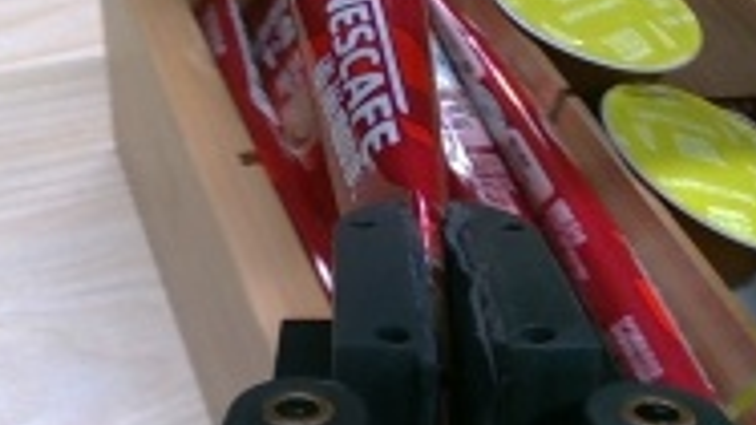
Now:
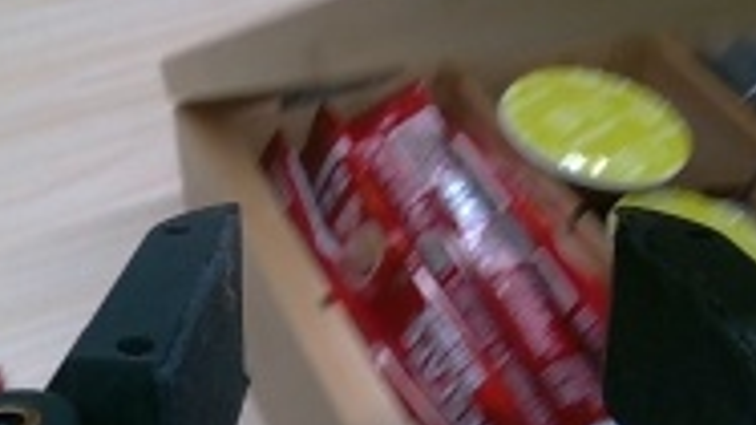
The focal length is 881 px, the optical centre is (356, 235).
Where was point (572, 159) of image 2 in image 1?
[565, 33]
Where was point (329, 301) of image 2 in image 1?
[253, 162]
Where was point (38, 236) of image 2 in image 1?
out of view
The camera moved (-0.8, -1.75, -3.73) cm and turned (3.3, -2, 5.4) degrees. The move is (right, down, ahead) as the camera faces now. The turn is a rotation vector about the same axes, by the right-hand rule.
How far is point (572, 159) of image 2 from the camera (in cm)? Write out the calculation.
Same point in image 1: (565, 33)
Lens distortion: small
Without the rotation = (565, 33) rotated by (-3.3, 2, -5.4) degrees = (577, 64)
Shift in y = 64 - 159 = -95 px
Pixels from centre = 64 - 235 = -171 px
Depth = (focal length · move down - pixels from centre · move ahead) / shift = (881 · (-1.75) - (-171) · (-3.73)) / (-95) = (-1541.75 - 637.83) / (-95) = -2179.58 / (-95) = 22.9 cm
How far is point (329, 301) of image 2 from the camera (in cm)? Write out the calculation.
Same point in image 1: (253, 162)
Lens distortion: small
Without the rotation = (253, 162) rotated by (-3.3, 2, -5.4) degrees = (280, 222)
Shift in y = 222 - 301 = -79 px
Pixels from centre = 222 - 235 = -13 px
Depth = (focal length · move down - pixels from centre · move ahead) / shift = (881 · (-1.75) - (-13) · (-3.73)) / (-79) = (-1541.75 - 48.49) / (-79) = -1590.24 / (-79) = 20.1 cm
